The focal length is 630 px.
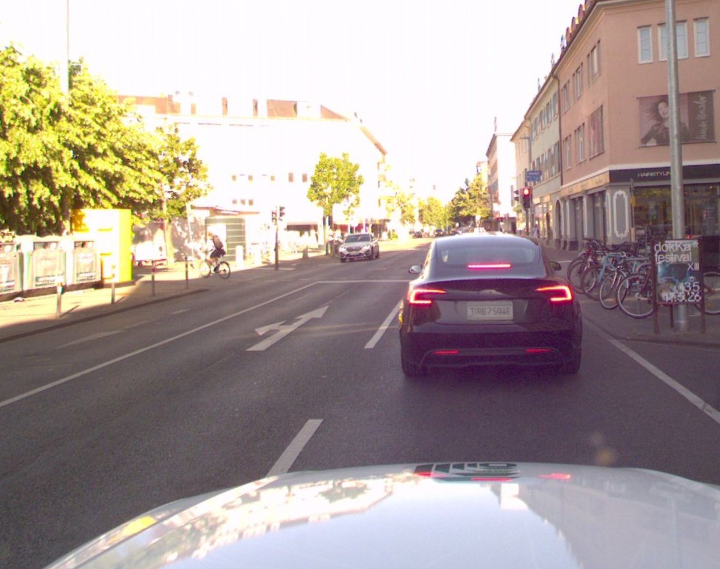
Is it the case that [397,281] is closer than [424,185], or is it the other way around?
[397,281]

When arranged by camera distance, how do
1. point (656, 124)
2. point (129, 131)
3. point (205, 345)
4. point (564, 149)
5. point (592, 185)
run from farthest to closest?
point (564, 149)
point (592, 185)
point (656, 124)
point (129, 131)
point (205, 345)

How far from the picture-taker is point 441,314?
5.84 meters

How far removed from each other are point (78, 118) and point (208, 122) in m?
64.1

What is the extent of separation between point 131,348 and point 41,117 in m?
12.5

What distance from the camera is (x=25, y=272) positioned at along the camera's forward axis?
17.4m

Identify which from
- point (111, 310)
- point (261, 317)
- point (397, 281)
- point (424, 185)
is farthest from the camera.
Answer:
point (424, 185)

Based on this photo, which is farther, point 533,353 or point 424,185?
point 424,185

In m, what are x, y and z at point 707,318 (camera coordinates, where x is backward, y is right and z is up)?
(-8.98, 5.33, -0.53)

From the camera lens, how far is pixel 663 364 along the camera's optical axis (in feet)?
20.8

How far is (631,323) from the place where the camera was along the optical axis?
897 centimetres

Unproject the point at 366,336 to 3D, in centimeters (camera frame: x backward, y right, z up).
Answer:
(-935, 17, -72)

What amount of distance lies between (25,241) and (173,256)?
18.7 m

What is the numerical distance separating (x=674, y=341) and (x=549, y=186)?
37.4 metres

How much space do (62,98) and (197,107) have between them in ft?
216

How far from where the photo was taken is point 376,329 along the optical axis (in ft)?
32.1

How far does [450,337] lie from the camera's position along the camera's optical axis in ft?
19.4

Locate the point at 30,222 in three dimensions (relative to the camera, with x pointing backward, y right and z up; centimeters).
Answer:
(-1968, -922, 186)

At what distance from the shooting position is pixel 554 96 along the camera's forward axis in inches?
1560

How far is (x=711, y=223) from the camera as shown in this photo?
78.9 feet

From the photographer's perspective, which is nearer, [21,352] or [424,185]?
[21,352]

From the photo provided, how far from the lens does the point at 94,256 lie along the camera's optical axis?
20.0 metres

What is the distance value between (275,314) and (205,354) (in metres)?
3.92
